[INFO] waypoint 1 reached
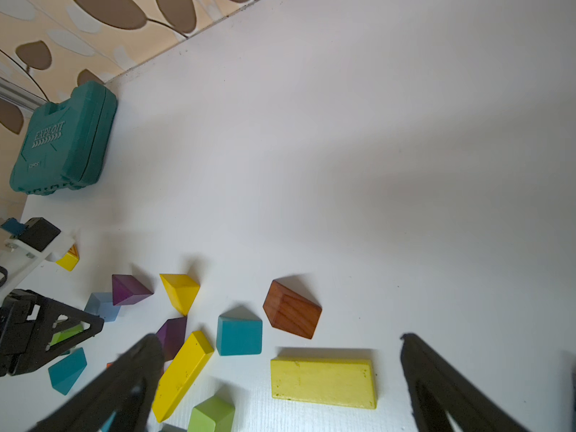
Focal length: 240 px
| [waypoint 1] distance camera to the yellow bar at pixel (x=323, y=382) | 20.7cm. |
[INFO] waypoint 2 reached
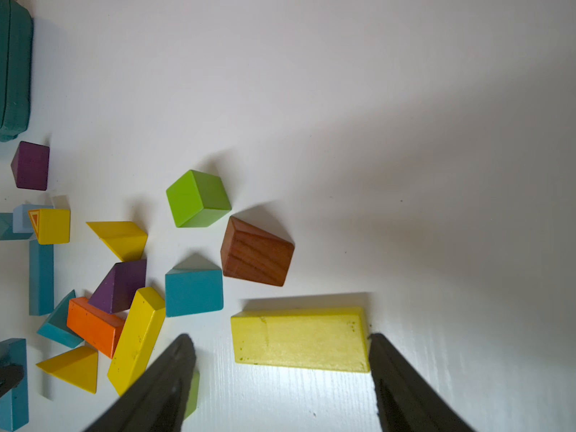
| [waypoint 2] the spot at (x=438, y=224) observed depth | 13.4cm. |
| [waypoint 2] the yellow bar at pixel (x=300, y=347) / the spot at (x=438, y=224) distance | 10.2cm. |
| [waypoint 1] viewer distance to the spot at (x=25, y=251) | 26.8cm. |
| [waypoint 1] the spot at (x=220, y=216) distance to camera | 30.7cm. |
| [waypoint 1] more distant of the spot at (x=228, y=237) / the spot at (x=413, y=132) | The spot at (x=228, y=237). |
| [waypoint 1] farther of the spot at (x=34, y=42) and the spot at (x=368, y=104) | The spot at (x=34, y=42). |
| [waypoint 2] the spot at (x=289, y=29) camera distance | 17.3cm. |
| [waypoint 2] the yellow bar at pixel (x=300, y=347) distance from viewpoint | 14.7cm. |
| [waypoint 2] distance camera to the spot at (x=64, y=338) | 26.6cm. |
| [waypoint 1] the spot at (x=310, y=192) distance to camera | 26.6cm. |
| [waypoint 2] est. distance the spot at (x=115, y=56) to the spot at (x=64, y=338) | 30.4cm. |
